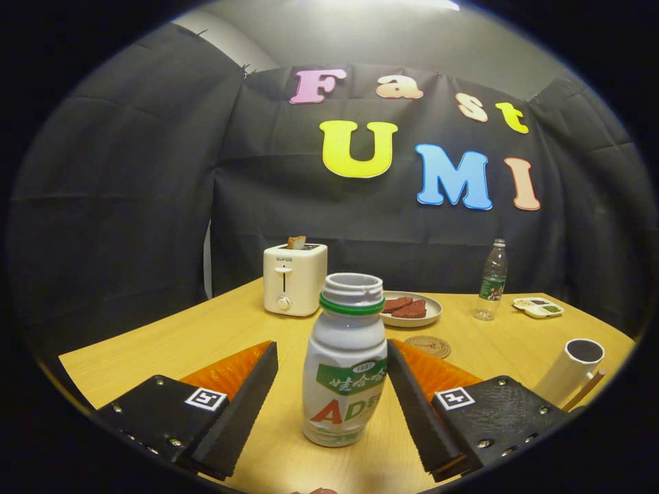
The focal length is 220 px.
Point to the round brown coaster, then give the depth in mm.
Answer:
(428, 345), 339 mm

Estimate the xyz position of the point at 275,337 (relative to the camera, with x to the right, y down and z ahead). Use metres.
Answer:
(-0.098, 0.185, 0.364)

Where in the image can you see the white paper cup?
[571, 370]

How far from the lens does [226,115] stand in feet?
2.585

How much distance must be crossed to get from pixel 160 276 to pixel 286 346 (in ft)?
2.088

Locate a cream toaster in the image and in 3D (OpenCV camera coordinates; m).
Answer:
(294, 278), at (-0.070, 0.073, 0.441)

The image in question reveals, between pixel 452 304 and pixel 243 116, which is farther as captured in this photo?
pixel 243 116

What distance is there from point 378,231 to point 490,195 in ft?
1.660

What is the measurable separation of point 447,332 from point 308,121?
950mm

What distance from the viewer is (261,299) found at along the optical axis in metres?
0.539

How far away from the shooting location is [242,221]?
0.849 m

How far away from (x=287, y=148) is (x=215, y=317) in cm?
73.6

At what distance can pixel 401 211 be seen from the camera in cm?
76.5

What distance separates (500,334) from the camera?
0.335 metres

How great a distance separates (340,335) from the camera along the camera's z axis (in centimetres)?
11.2

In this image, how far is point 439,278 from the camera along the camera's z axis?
2.470ft

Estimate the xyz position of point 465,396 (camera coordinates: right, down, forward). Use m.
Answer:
(0.056, 0.071, 0.060)

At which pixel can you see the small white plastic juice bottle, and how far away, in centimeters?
(344, 360), 10.7 centimeters

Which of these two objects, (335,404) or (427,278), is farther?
(427,278)

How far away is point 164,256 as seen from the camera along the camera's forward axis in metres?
0.661
